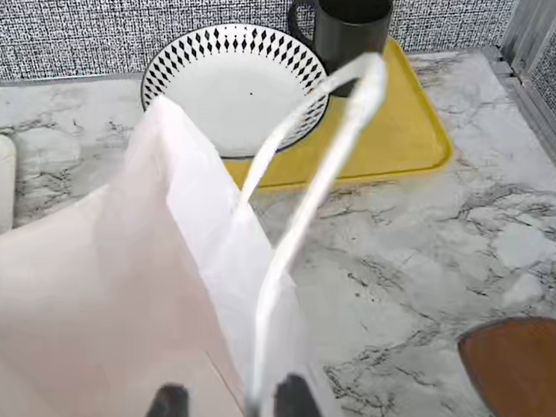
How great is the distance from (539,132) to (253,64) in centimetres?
34.5

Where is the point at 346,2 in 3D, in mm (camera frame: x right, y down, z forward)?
(78, -227, 572)

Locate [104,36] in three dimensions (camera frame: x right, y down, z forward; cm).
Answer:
(-21.6, -19.9, 58.0)

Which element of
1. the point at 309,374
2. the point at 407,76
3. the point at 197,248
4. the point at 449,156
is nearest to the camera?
the point at 309,374

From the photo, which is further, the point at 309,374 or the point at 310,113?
the point at 310,113

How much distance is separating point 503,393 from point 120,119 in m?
0.450

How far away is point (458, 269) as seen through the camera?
48.8 centimetres

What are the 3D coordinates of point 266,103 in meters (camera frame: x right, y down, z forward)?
(-0.016, -0.117, 0.578)

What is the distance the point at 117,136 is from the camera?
56.0cm

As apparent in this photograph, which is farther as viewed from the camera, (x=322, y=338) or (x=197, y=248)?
(x=322, y=338)

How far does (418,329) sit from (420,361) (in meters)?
0.025

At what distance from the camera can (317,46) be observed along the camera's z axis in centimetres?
56.5

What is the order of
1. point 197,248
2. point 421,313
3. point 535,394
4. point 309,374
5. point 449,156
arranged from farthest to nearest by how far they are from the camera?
point 449,156, point 421,313, point 535,394, point 197,248, point 309,374

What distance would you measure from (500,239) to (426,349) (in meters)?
0.136

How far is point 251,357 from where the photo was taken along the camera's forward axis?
0.118 metres

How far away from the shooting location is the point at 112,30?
1.887 feet

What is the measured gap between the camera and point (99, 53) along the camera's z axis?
1.957 ft

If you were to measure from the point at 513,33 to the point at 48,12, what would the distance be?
0.602 m

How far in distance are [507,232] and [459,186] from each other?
61 mm

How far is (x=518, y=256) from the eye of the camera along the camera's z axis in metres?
0.501

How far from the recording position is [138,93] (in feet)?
1.975

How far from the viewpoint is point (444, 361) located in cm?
44.1

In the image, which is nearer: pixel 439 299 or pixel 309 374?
pixel 309 374
